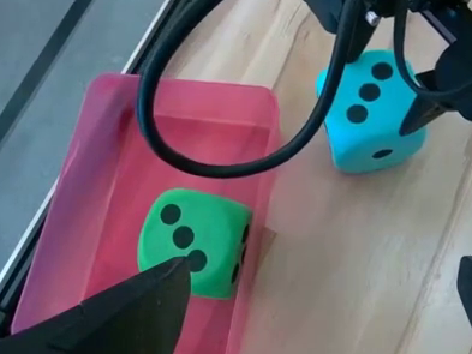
(1) How far does the pink tray near (114,199) sit to either side of the jaws? (in metres) Return JSON. Count right as positive.
Solution: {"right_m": -0.197}
(2) Quick check: fingertips to the pink tray near (114,199), along the approach axis, how far? (in metres) Return JSON.
Solution: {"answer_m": 0.287}
